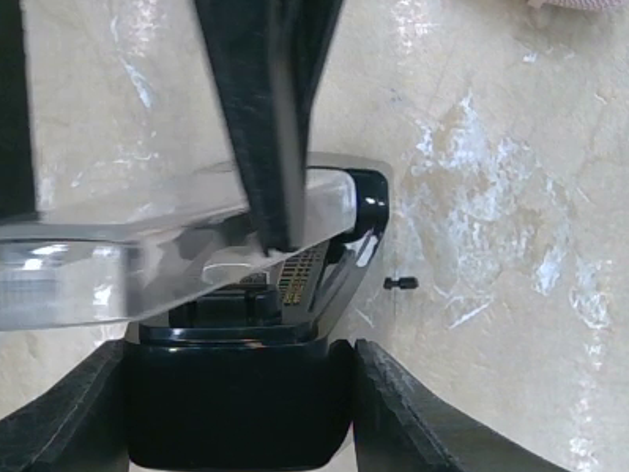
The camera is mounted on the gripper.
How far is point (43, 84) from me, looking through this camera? 12.8 inches
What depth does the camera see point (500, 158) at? 12.2 inches
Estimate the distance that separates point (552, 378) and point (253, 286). 8.6 inches
